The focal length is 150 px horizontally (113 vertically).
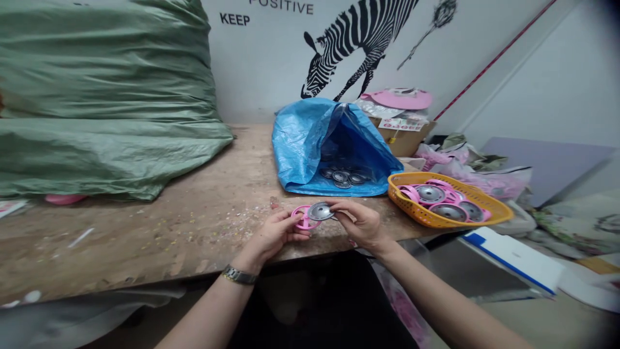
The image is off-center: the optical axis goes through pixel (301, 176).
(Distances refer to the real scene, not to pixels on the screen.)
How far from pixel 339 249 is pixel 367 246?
0.09m

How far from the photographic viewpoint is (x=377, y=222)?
251 mm

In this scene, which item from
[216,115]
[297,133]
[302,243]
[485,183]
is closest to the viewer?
[302,243]

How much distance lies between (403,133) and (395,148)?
139 millimetres

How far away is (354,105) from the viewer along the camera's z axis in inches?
21.01

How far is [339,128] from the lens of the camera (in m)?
0.75

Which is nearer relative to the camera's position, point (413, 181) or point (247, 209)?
point (247, 209)

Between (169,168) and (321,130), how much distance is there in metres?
0.50

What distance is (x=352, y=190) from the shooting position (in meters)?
0.51

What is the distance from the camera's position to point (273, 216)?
313 mm

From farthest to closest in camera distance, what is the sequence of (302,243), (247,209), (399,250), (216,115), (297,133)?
(216,115) > (297,133) > (247,209) > (302,243) > (399,250)

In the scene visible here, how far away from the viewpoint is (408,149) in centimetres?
116.4

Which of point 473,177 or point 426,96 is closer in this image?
point 473,177

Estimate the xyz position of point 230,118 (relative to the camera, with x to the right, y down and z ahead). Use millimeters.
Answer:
(-545, -593, 1187)

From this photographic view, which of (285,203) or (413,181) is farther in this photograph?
(413,181)

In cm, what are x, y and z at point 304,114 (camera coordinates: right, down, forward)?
(1.4, -39.2, 73.5)

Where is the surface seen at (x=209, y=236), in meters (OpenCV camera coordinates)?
(-0.198, 0.173, 0.334)

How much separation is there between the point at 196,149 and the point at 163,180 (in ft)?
0.63

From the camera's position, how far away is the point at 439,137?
6.222 feet

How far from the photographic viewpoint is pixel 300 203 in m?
0.45

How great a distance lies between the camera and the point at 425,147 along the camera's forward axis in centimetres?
116.4

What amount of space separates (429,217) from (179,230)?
1.847 ft

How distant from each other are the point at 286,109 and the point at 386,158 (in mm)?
599
